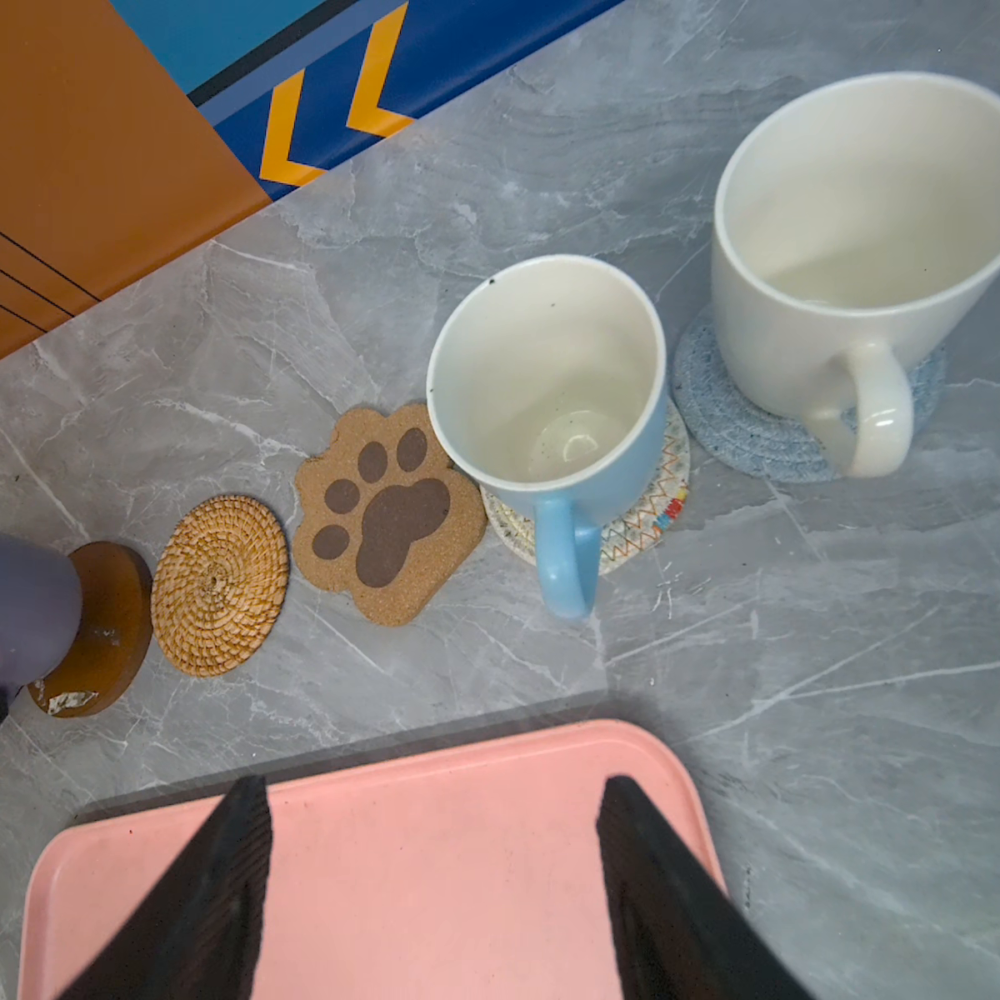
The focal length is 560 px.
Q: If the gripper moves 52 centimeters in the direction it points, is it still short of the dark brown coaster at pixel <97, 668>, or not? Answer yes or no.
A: no
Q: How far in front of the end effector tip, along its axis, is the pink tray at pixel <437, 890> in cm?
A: 9.0 centimeters
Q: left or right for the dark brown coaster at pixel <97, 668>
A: left
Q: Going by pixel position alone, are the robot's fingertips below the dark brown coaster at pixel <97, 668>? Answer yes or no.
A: yes
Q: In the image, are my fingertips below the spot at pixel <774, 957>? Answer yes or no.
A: no
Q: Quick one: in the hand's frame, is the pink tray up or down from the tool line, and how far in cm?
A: down 18.4 centimeters
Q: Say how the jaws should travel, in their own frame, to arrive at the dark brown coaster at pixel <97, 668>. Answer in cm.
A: left 21.9 centimeters, then down 17.6 centimeters, then forward 21.5 centimeters
